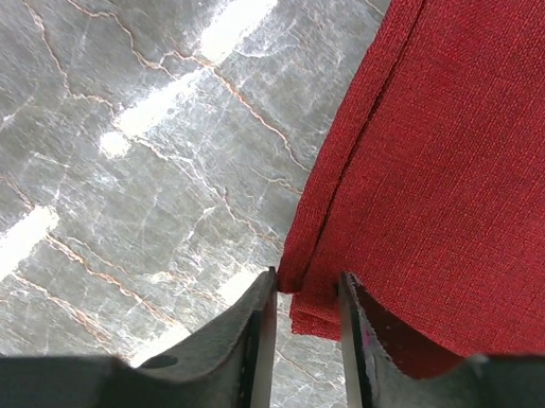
Only counting the approach direction, the cloth located at (480, 182) is forward of the fingertip plane by 23mm.
From the hand's current position, the cloth located at (480, 182) is to the right.
